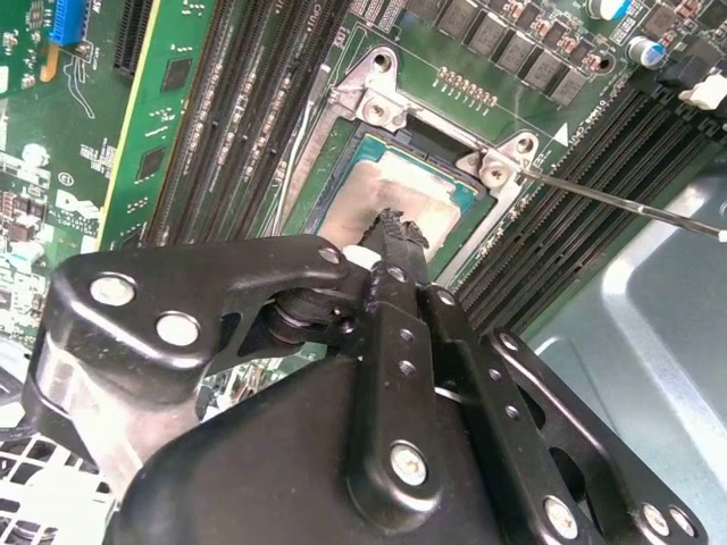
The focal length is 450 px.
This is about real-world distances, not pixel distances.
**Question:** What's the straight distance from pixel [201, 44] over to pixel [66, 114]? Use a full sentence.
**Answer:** A string stretched from pixel [201, 44] to pixel [66, 114] would measure 5.6 cm.

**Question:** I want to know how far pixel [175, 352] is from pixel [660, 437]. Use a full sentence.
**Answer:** Pixel [175, 352] and pixel [660, 437] sit about 14.7 cm from each other.

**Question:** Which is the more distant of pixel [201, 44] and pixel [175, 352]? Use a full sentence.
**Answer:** Of pixel [201, 44] and pixel [175, 352], the one farther from the camera is pixel [201, 44].

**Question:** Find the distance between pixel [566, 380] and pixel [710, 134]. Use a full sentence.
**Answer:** A straight line from pixel [566, 380] to pixel [710, 134] would be 10.0 cm long.

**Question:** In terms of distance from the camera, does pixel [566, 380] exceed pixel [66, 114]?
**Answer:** yes

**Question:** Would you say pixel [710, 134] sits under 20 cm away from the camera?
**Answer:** yes

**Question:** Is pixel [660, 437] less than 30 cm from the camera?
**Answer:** yes

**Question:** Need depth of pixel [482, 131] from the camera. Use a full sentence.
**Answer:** The estimated depth of pixel [482, 131] from the camera is 15.1 cm.

